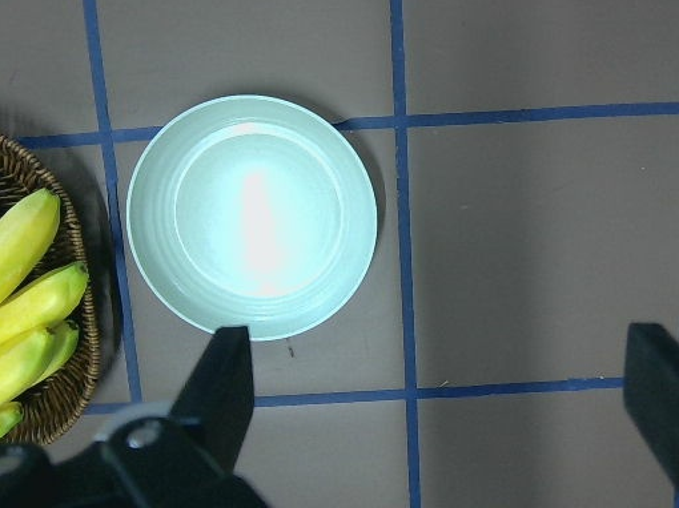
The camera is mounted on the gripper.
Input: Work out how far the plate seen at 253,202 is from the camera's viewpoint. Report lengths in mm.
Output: approx. 507 mm
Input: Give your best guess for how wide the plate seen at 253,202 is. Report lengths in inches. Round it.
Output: approx. 8 in
